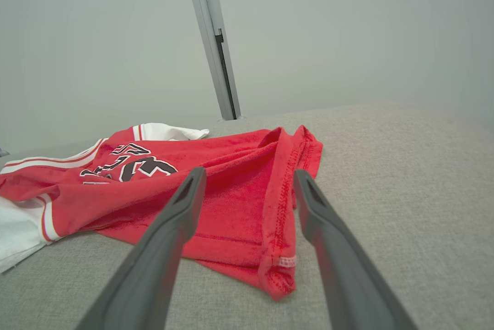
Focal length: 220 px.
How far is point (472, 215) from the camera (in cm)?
18.3
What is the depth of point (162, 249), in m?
0.066
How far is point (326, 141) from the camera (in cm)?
30.5
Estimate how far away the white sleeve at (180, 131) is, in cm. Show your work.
Physical size ≈ 12.0 cm
Endpoints: (133, 131), (208, 131)
Size in pixels = 208 − 133 = 75 px
Distance = focal length × physical size / size in pixels = 220 × 12.0 / 75 = 35.2 cm
